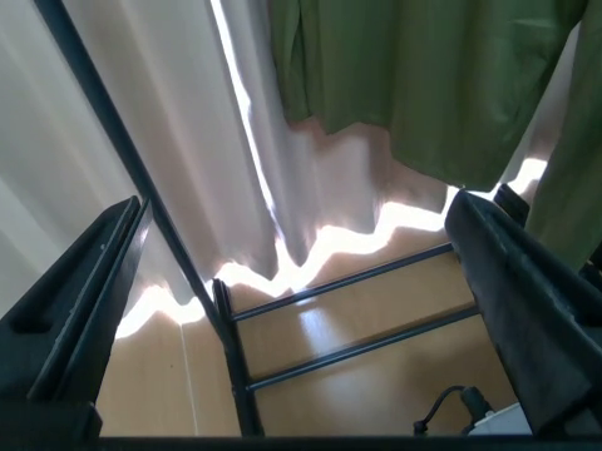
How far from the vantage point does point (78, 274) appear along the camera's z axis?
4.32 inches

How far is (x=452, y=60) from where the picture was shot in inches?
18.22

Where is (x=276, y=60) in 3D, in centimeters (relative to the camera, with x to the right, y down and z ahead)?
(-3.7, -23.8, 59.3)

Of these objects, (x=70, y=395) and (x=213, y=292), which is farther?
(x=213, y=292)

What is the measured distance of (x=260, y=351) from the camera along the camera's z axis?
84.3cm

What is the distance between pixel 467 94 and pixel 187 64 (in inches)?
14.54

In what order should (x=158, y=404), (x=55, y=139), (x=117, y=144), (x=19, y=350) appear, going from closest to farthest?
(x=19, y=350), (x=117, y=144), (x=55, y=139), (x=158, y=404)

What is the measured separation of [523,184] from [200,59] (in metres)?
0.793

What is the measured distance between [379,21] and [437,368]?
60.7 cm

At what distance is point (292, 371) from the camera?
80.1 centimetres

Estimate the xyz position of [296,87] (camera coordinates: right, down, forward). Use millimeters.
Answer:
(-9, -206, 613)

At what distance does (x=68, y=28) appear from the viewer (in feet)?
1.153

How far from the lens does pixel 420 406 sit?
74.7 centimetres

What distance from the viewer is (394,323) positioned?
33.46 inches

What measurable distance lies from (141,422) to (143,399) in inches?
1.80

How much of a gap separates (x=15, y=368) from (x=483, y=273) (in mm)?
135

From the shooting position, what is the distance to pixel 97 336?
10.8cm

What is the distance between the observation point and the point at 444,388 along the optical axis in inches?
30.00

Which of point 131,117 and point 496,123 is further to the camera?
point 131,117

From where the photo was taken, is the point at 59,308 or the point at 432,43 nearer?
the point at 59,308

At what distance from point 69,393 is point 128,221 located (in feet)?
0.197

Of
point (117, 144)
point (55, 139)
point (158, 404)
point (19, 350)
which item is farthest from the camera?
point (158, 404)

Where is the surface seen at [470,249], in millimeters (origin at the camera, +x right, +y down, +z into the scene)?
(59, 8, 150)
